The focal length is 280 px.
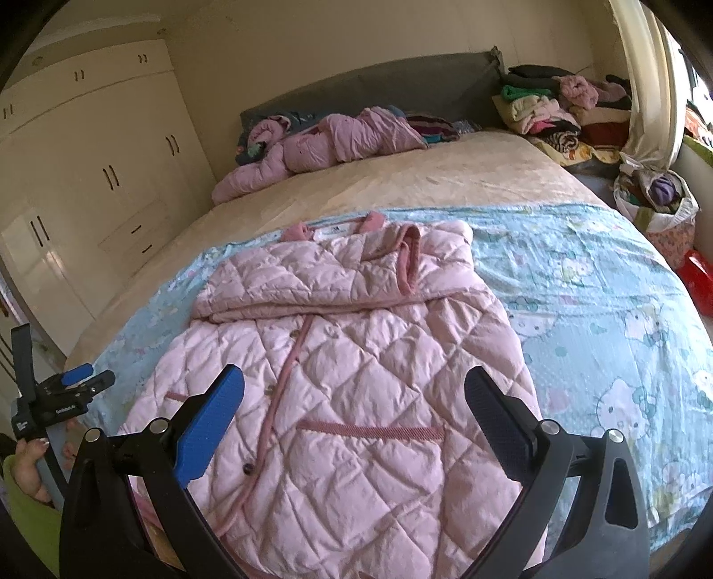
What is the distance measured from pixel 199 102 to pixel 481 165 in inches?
112.19

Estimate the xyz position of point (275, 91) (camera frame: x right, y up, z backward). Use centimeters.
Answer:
(-69.9, 177.9, -186.0)

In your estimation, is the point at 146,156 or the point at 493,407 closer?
the point at 493,407

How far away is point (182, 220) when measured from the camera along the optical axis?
225.5 cm

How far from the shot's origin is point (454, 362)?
0.258m

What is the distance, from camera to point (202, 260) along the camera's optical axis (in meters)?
0.809

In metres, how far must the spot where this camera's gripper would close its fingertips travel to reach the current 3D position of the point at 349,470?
0.140

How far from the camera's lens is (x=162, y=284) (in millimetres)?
790

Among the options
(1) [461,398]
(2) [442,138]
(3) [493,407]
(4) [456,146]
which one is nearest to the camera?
(3) [493,407]

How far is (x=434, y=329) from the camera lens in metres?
0.314

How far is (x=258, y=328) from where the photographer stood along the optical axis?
1.330ft

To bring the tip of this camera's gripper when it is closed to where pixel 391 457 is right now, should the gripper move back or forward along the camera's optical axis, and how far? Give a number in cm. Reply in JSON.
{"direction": "forward", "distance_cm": 7.5}

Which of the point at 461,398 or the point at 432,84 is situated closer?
the point at 461,398

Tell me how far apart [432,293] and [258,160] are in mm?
1638

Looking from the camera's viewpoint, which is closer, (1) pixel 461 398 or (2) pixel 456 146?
(1) pixel 461 398

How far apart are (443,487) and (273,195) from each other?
1.357 metres

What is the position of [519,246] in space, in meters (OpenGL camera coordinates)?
(0.306, 0.087, -0.436)

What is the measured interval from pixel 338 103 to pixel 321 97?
15.9 centimetres

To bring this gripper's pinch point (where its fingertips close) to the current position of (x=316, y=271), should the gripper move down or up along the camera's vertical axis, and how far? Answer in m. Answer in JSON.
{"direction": "up", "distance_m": 0.069}

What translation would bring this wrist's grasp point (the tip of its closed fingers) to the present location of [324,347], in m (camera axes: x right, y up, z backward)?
(-0.038, -0.030, -0.200)

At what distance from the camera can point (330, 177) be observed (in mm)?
1190

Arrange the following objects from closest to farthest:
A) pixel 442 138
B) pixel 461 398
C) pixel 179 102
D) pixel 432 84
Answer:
pixel 461 398 → pixel 442 138 → pixel 432 84 → pixel 179 102

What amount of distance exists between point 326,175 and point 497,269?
3.541 ft

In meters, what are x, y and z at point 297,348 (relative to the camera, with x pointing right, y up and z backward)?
(-0.075, -0.072, -0.349)

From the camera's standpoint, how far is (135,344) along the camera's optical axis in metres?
0.534

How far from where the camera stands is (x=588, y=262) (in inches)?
13.60

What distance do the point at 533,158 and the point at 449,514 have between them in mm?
1147
